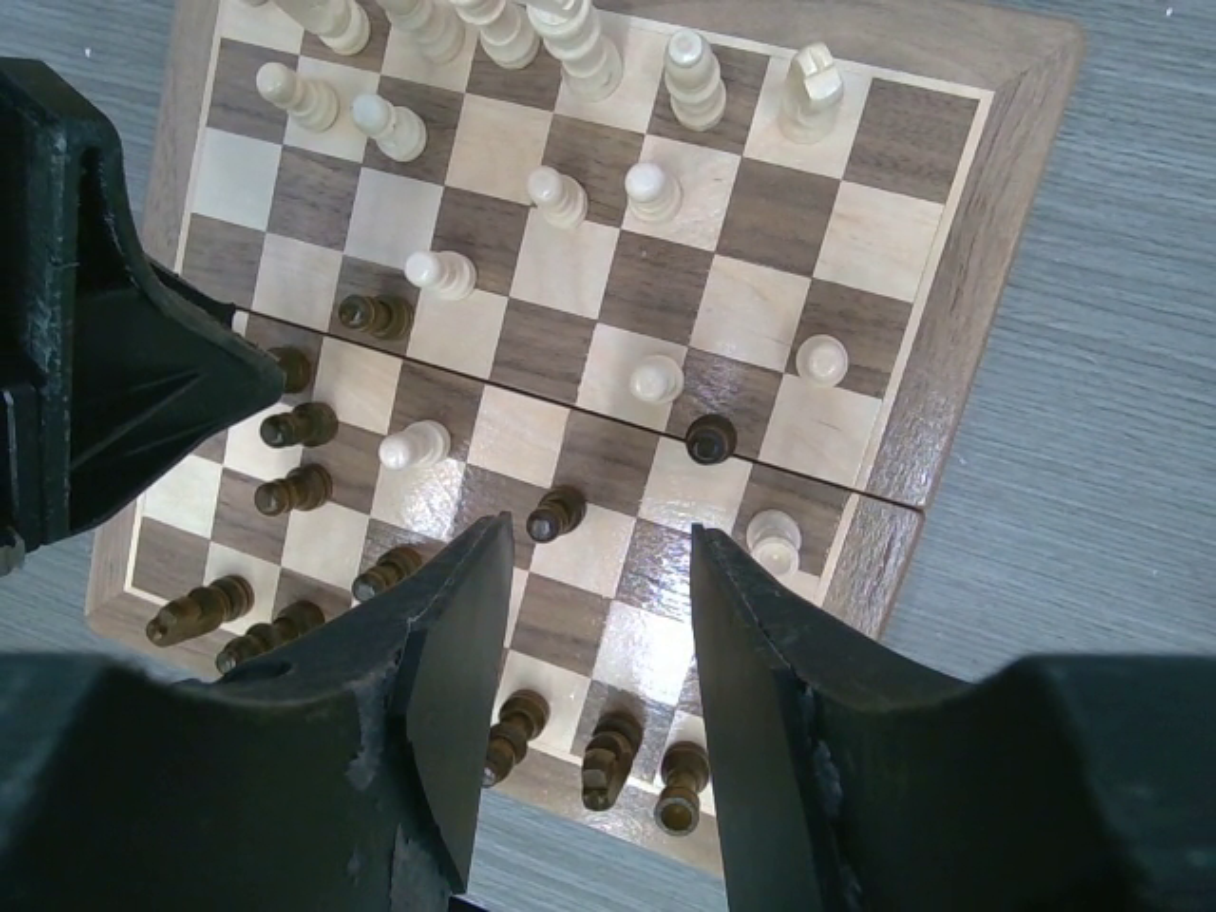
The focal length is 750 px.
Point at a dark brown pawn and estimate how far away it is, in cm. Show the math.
Pixel: (192, 616)
Opposite edges: (147, 636), (250, 587)
Size in pixels = sqrt((250 - 147)**2 + (636 - 587)**2) = 114 px
Actual size ~ 3.9 cm
Depth = focal length * actual size / size in pixels = 750 * 3.9 / 114 = 25.7 cm
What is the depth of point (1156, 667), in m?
0.034
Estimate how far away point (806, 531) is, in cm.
23.4
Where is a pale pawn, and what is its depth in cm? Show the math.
Pixel: (310, 99)
Opposite edges: (256, 76), (336, 116)
Size in pixels = sqrt((336 - 256)**2 + (116 - 76)**2) = 89 px
Actual size ~ 2.7 cm
Depth = focal length * actual size / size in pixels = 750 * 2.7 / 89 = 22.8 cm
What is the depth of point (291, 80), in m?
0.224
